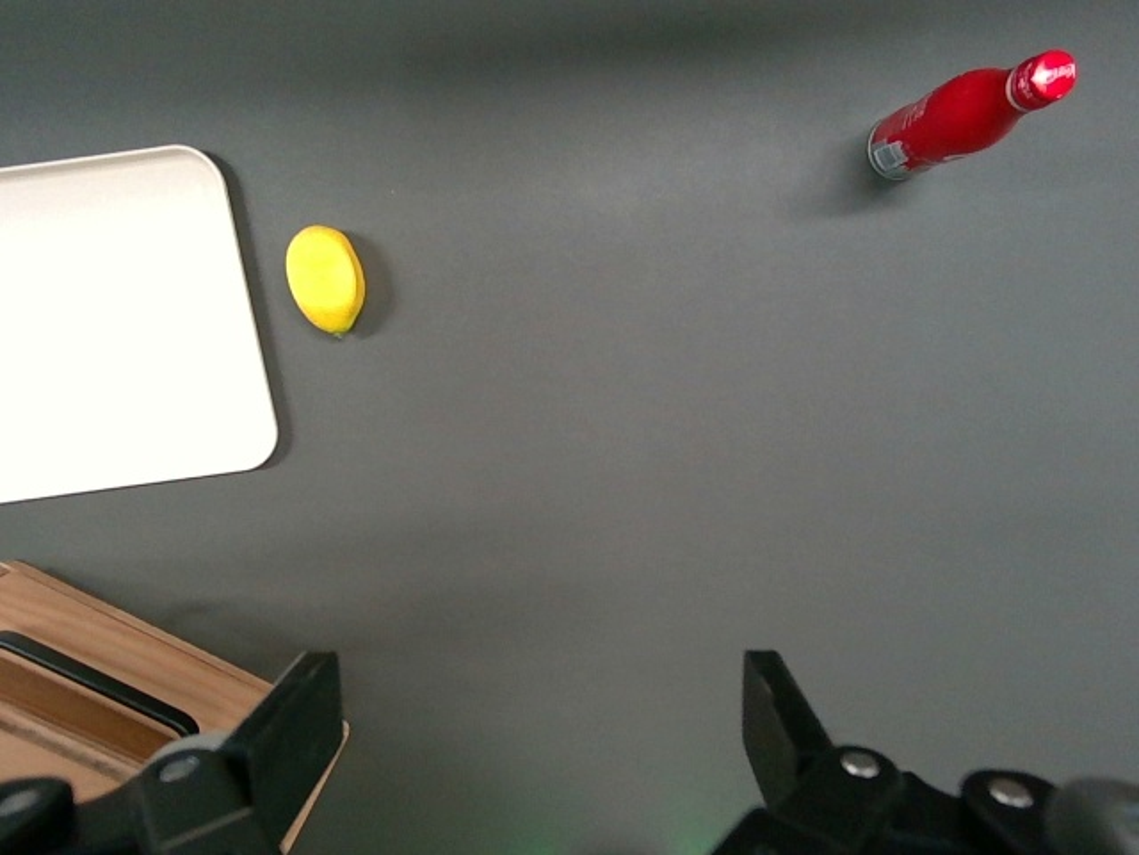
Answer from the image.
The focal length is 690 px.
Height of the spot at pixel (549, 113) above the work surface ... 0.0 cm
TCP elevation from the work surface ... 44.9 cm
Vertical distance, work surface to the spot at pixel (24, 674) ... 11.7 cm
